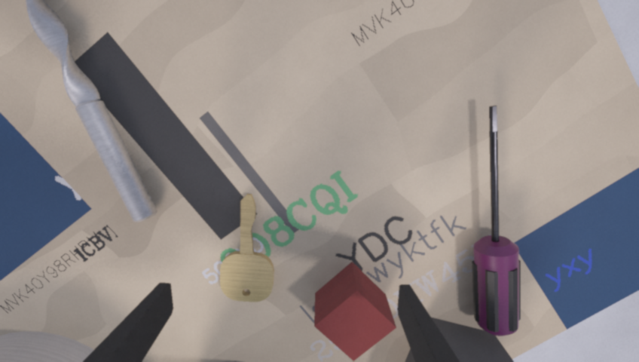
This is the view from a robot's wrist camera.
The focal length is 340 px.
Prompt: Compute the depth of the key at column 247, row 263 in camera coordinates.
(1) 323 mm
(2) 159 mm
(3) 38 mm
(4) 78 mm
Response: (2) 159 mm

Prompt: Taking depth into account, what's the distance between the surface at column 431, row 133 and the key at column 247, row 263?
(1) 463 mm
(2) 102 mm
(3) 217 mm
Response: (2) 102 mm

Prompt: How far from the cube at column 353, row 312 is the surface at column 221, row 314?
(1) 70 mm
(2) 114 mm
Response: (1) 70 mm

